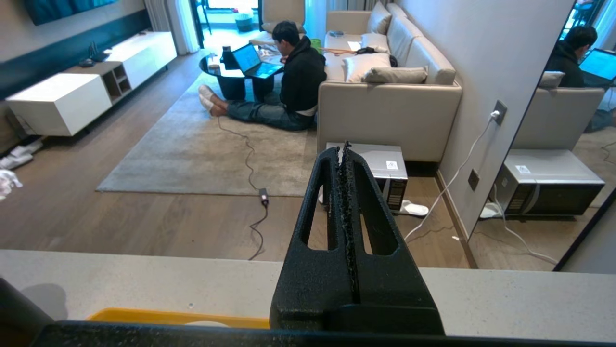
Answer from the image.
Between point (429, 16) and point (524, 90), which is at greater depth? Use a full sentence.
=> In terms of distance to the camera, between point (429, 16) and point (524, 90) the larger belongs to point (429, 16).
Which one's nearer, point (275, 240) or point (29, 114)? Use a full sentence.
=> Of point (275, 240) and point (29, 114), the shallower in depth is point (275, 240).
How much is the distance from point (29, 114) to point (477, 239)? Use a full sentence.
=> A string stretched from point (29, 114) to point (477, 239) would measure 327 cm.
